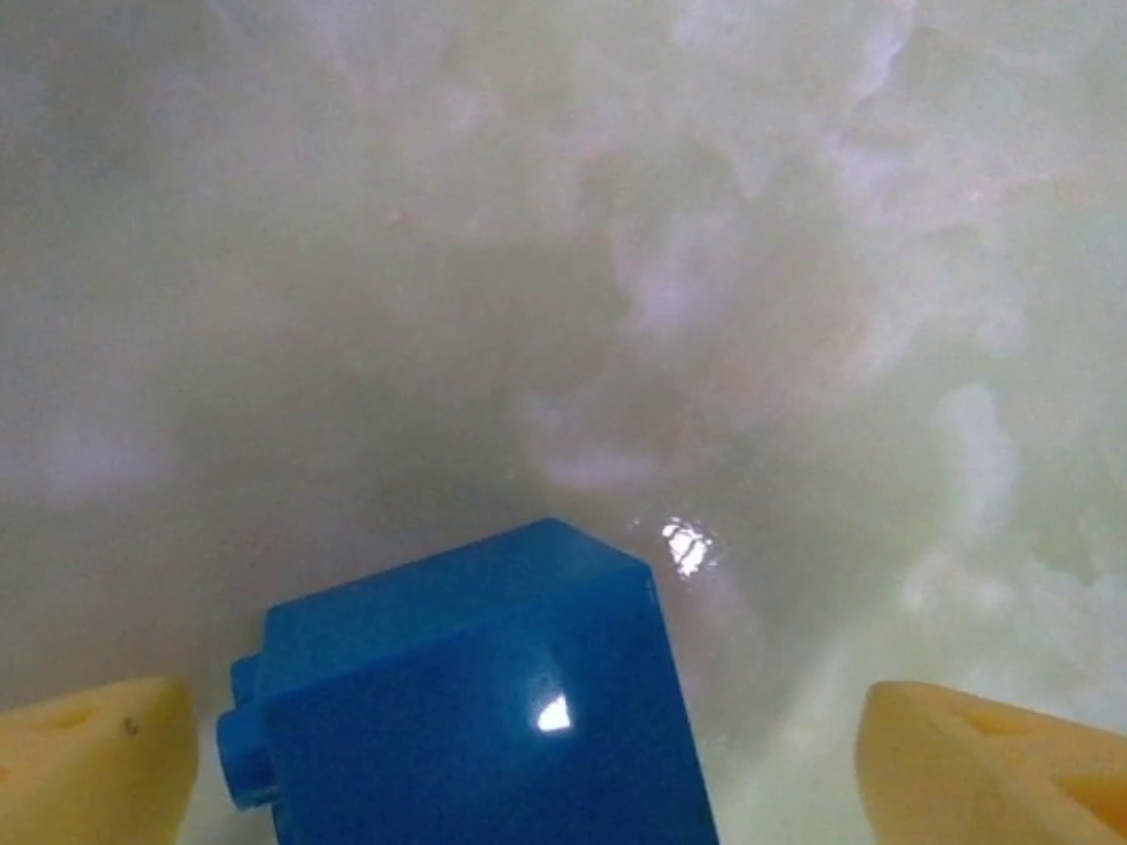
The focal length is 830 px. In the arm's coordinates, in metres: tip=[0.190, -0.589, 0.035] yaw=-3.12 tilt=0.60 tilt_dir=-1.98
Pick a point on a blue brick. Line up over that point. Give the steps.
Blue brick: at (457, 726)
Spot straight below the gripper: (524, 669)
Gap right in the image ≈ -0.011 m
Gap up in the image ≈ 0.000 m
Image right, in the arm's axes = (cos(yaw), sin(yaw)) = (cos(-3.12), sin(-3.12)) = (-1.000, -0.022)
Image up, in the arm's axes = (-sin(yaw), cos(yaw)) = (0.022, -1.000)
Move = gap right × image right + gap up × image up = -0.011 × (-1.000, -0.022) + 0.000 × (0.022, -1.000) = (0.011, 0.000) m
Goal = tip + move = (0.190, -0.589) + (0.011, 0.000) = (0.201, -0.589) m
Distance to move = √(0.011² + 0.000²) = 0.011 m
Lined up before the move (within 0.02 m)? 0.011 < 0.02, so yes
